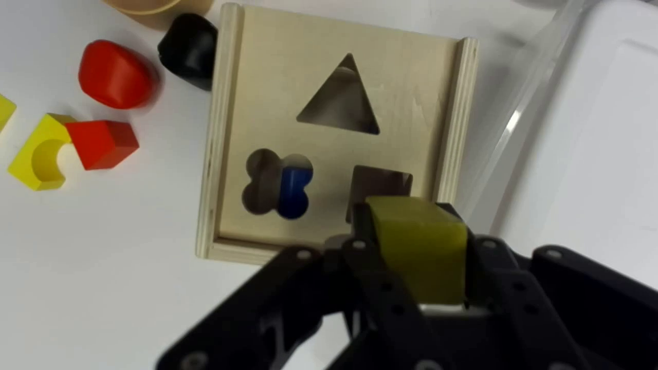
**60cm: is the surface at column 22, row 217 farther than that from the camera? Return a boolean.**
false

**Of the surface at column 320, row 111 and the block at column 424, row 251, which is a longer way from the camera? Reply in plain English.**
The surface at column 320, row 111 is the farther one.

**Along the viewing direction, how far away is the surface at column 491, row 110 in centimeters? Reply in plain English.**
It's roughly 34.5cm from the lens.

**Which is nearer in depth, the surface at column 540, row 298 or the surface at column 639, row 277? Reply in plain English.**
Going with the surface at column 540, row 298.

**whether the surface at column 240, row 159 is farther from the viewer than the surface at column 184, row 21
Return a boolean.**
false

